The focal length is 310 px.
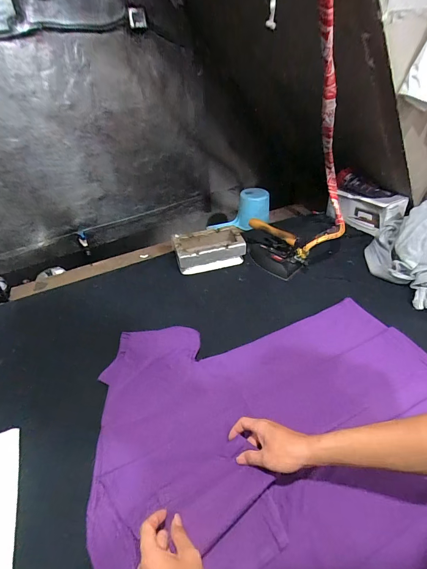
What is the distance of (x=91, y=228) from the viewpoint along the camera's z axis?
127.9 centimetres

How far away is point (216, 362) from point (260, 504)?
0.917ft

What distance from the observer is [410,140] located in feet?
2.591

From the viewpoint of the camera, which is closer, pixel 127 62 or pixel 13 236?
pixel 127 62

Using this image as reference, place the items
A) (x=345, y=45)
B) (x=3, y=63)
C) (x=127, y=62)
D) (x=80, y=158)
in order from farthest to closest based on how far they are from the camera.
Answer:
(x=80, y=158) → (x=127, y=62) → (x=3, y=63) → (x=345, y=45)

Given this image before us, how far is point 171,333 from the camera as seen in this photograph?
76.5 centimetres

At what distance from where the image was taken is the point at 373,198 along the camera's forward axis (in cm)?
103.7

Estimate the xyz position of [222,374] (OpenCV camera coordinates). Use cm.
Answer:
(1.9, 19.8, 67.9)

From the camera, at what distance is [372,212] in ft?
3.437

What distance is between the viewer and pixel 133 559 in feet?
1.484

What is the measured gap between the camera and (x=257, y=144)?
1244 mm

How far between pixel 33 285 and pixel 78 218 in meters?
0.347

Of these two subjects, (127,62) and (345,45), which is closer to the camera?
(345,45)

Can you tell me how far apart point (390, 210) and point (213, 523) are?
3.270 feet

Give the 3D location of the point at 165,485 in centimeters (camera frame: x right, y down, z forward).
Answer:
(-8.0, 33.7, 51.7)

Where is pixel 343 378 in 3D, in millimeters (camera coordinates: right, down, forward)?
(283, 205, 672)

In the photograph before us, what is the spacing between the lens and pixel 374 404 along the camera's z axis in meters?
0.617

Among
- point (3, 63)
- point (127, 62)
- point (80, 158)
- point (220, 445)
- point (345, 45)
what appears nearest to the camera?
point (220, 445)

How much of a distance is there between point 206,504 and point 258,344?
344mm

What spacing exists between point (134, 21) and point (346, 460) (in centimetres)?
122.4

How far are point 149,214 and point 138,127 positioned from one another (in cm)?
35.8

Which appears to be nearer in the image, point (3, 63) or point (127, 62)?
point (3, 63)

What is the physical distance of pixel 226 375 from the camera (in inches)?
26.70
